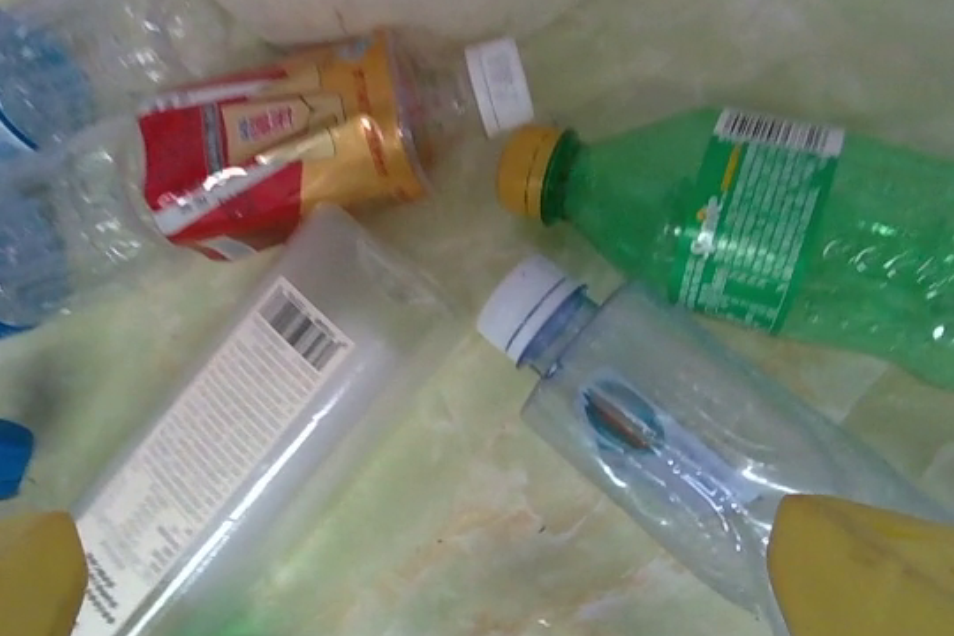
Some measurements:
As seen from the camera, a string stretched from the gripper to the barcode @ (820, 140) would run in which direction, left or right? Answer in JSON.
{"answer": "right"}
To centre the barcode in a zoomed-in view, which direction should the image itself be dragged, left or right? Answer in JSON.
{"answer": "left"}
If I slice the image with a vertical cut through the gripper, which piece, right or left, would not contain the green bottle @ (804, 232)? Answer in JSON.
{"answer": "left"}
